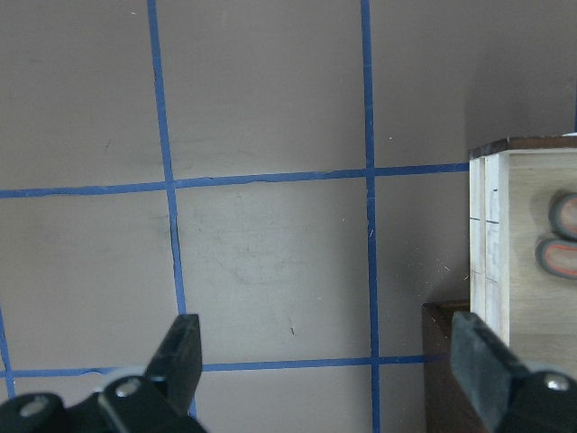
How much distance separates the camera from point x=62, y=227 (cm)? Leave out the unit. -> 51.4
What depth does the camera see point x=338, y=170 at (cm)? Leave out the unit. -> 49.5
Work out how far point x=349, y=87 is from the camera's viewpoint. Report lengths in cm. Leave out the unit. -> 48.1
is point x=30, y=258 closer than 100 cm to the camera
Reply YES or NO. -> YES
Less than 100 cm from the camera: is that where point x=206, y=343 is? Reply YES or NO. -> YES
